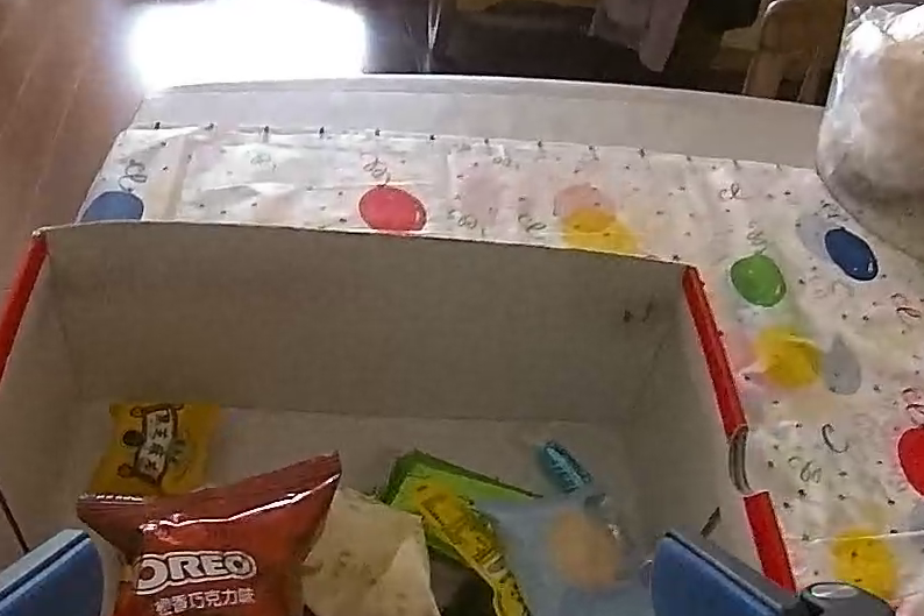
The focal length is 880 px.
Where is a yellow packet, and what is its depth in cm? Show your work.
Location: (158, 450)
Endpoints: (107, 448), (207, 450)
Size in pixels = √((207 − 107)² + (450 − 448)²) = 100 px
Physical size ≈ 4.5 cm
Distance from the camera = focal length × physical size ÷ size in pixels = 880 × 4.5 ÷ 100 = 39.6 cm
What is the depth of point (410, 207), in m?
0.536
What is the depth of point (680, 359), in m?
0.352
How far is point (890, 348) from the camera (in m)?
0.479
